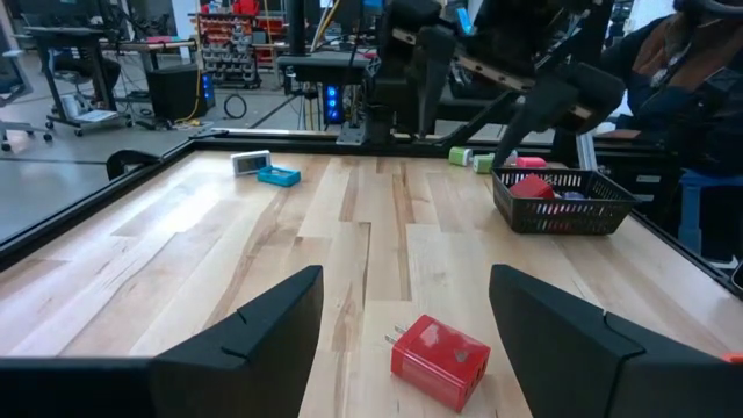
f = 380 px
What's the depth of the red cube in this frame?
=> Approximately 10.0 inches.
How wide does the red cube measure?
=> That'd be about 2.3 inches.
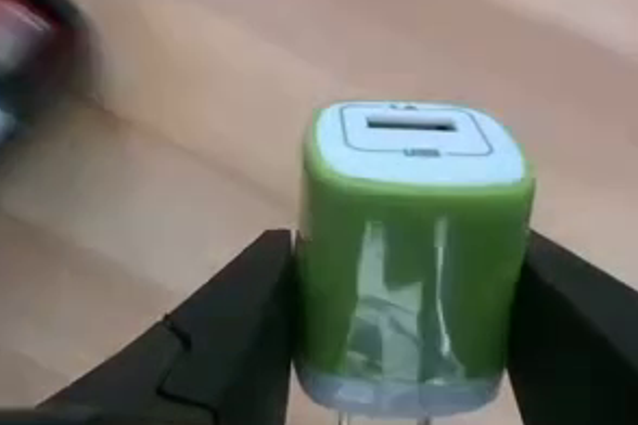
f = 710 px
What's the depth of the green usb charger in this frame?
=> Approximately 3.3 inches.
How wide does the green usb charger measure?
=> That'd be about 1.1 inches.
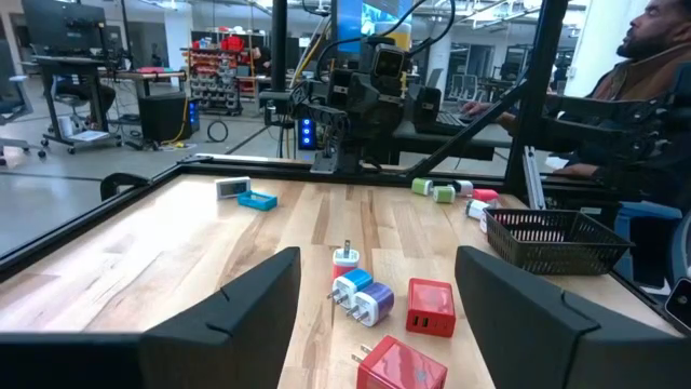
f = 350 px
What's the depth of the red cubes in this frame?
=> Approximately 13.2 inches.
How wide does the red cubes measure?
=> That'd be about 1.8 inches.
